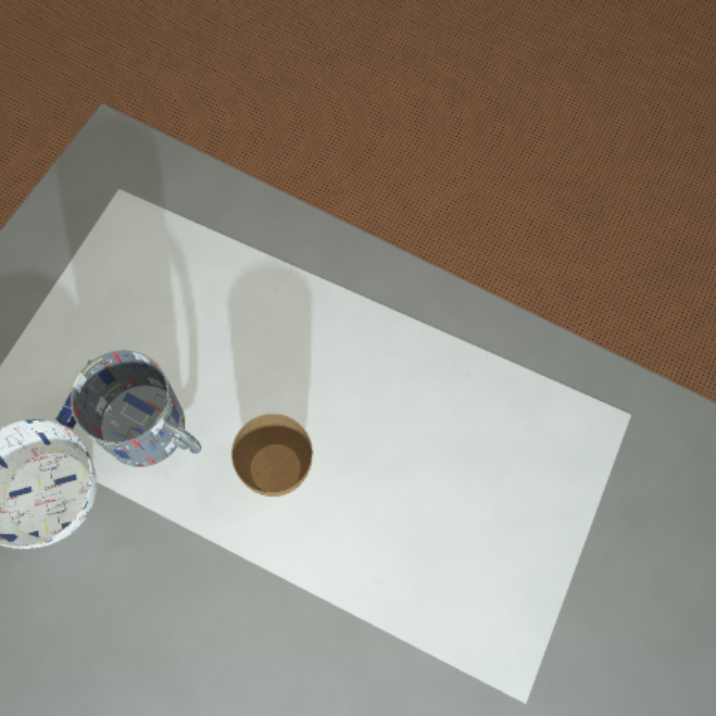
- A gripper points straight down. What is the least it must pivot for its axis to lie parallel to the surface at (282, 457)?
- 90 deg
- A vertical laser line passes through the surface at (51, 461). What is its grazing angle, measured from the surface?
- 88 deg
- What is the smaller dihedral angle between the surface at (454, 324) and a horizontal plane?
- 0 deg
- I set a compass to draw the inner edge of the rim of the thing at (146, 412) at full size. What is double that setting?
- 3.8in
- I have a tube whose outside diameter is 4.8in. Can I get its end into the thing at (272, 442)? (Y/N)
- N
